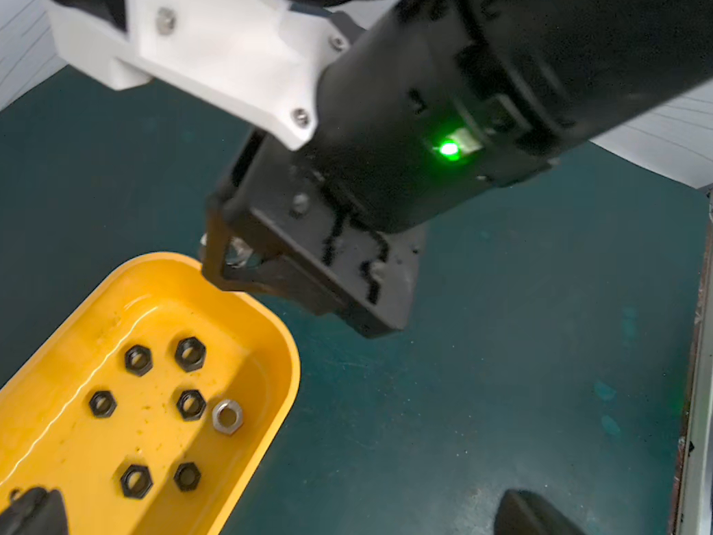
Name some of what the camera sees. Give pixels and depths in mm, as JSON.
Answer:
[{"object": "yellow storage box", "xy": [85, 533], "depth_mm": 296}]

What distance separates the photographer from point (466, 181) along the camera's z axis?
0.128 metres

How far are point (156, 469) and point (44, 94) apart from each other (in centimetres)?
39.3

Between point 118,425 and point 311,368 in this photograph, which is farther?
point 311,368

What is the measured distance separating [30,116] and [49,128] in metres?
0.028

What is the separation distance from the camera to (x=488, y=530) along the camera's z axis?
376mm

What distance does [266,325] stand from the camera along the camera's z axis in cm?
34.5

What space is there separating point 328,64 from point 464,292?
35.8 cm

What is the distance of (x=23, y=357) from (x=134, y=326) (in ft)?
0.292

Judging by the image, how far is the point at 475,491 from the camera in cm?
38.7

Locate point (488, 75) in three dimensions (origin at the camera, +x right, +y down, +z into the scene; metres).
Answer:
(0.029, -0.041, 0.110)

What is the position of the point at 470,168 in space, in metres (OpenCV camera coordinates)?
(0.028, -0.024, 0.124)

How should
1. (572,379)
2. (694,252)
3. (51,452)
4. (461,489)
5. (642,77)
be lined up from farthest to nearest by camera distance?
(694,252) > (572,379) > (461,489) > (51,452) > (642,77)

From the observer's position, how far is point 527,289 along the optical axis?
48.9cm

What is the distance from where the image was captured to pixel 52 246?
381 millimetres

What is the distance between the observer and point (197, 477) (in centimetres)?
32.6

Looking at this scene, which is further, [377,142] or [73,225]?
[73,225]

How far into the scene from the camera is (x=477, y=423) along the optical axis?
1.353 ft
